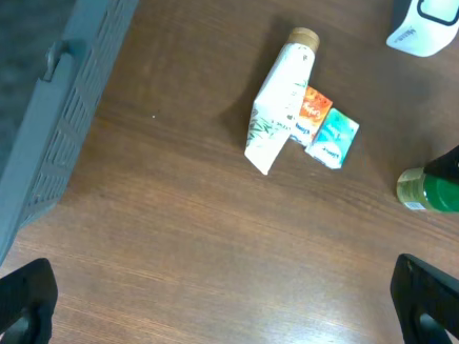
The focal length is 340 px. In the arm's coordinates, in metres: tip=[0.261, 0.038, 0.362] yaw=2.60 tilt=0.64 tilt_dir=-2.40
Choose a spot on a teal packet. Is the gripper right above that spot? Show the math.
Teal packet: pixel (328, 147)
Spot straight below the gripper: (167, 221)
Gap right in the image ≈ 0.222 m
Gap up in the image ≈ 0.106 m
Image right, in the arm's axes = (cos(yaw), sin(yaw)) = (cos(2.60), sin(2.60)) = (-0.857, 0.516)
Image up, in the arm's axes = (-sin(yaw), cos(yaw)) = (-0.516, -0.857)
Move = gap right * image right + gap up * image up = 0.222 * (-0.857, 0.516) + 0.106 * (-0.516, -0.857) = (-0.245, 0.024) m
New position = tip + move = (0.261, 0.038) + (-0.245, 0.024) = (0.016, 0.062) m
Length of the move = sqrt((-0.245)^2 + 0.024^2) = 0.246 m
Lined up (within 0.02 m)? 0.246 >= 0.02, so no
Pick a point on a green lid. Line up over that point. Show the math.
Green lid: pixel (451, 197)
Spot straight below the gripper: (167, 221)
Gap right in the image ≈ 0.354 m
Gap up in the image ≈ 0.037 m
Image right, in the arm's axes = (cos(yaw), sin(yaw)) = (cos(2.60), sin(2.60)) = (-0.857, 0.516)
Image up, in the arm's axes = (-sin(yaw), cos(yaw)) = (-0.516, -0.857)
Move = gap right * image right + gap up * image up = 0.354 * (-0.857, 0.516) + 0.037 * (-0.516, -0.857) = (-0.322, 0.151) m
New position = tip + move = (0.261, 0.038) + (-0.322, 0.151) = (-0.061, 0.189) m
Length of the move = sqrt((-0.322)^2 + 0.151^2) = 0.356 m
Already lined up (within 0.02 m)? 0.356 >= 0.02, so no
